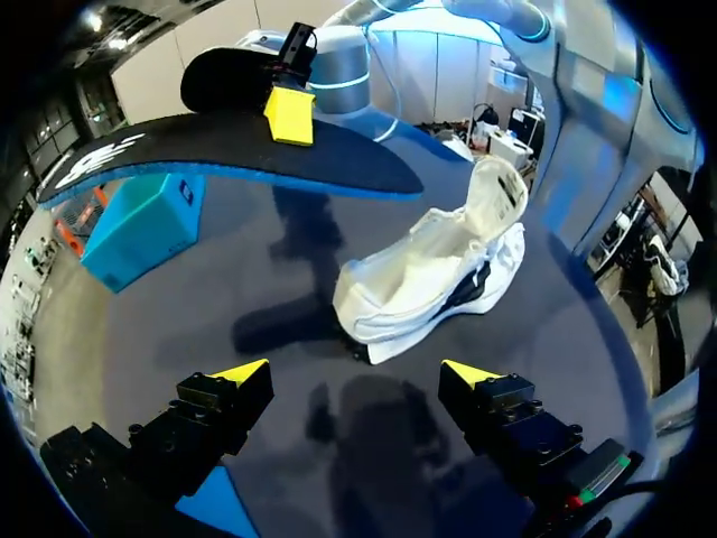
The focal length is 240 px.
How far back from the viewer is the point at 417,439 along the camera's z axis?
0.200 metres

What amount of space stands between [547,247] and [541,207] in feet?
1.330

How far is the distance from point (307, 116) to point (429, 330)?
0.786ft

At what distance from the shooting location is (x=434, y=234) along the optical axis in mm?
237

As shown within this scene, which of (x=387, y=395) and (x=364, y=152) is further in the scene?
(x=387, y=395)

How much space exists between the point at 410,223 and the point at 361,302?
236 mm

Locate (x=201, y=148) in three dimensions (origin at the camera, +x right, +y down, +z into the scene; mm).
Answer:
(-61, -50, 69)

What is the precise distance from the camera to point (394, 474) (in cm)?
18.0

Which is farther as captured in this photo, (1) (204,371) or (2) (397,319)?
(1) (204,371)

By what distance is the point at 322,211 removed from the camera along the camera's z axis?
40.9 centimetres

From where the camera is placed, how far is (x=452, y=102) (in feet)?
6.582

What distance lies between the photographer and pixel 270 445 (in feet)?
0.669

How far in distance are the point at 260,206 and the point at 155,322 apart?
30.9 cm

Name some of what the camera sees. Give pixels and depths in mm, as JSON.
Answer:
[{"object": "shoe", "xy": [437, 280], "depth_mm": 211}, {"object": "insole", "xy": [224, 157], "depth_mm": 72}]

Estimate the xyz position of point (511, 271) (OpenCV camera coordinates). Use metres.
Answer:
(0.198, -0.004, 0.258)

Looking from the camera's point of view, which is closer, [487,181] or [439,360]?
[487,181]

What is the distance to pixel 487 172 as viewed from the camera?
0.187 m

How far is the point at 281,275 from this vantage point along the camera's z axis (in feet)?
1.104
